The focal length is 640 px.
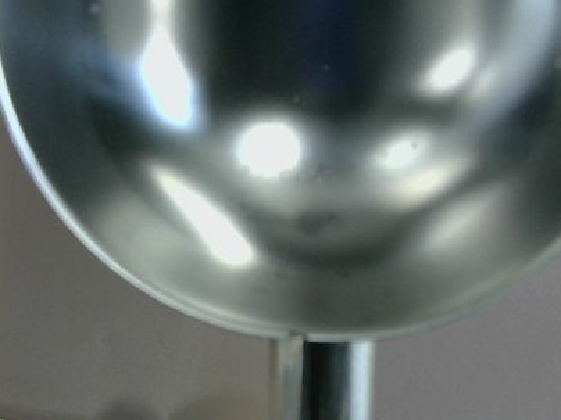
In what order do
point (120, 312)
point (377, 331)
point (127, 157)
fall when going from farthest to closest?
point (120, 312) > point (127, 157) > point (377, 331)

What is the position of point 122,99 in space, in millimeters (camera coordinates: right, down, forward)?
(-26, -18, 105)

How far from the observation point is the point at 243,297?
8.9 cm

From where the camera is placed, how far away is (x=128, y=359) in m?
0.380

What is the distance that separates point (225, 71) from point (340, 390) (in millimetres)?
59

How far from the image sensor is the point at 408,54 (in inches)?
4.42

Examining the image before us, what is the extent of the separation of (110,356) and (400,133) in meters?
0.310

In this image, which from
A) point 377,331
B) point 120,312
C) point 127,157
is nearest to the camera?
point 377,331

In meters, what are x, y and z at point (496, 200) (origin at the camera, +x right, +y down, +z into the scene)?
(0.035, -0.002, 0.104)

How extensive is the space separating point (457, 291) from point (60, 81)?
67 mm

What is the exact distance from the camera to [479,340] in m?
0.413

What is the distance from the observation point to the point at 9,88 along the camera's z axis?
87mm

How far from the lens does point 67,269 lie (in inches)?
14.06

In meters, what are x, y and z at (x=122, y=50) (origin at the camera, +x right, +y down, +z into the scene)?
(-0.026, -0.026, 0.106)

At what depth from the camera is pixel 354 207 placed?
107mm

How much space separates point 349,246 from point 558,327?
365 mm

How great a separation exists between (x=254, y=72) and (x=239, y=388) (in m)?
0.316

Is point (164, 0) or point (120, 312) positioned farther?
point (120, 312)

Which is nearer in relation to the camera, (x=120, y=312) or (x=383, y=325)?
(x=383, y=325)

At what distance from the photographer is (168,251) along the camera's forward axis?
0.094 m

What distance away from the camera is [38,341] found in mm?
368

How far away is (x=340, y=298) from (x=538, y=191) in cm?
3.8

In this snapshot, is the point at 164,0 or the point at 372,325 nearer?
the point at 372,325
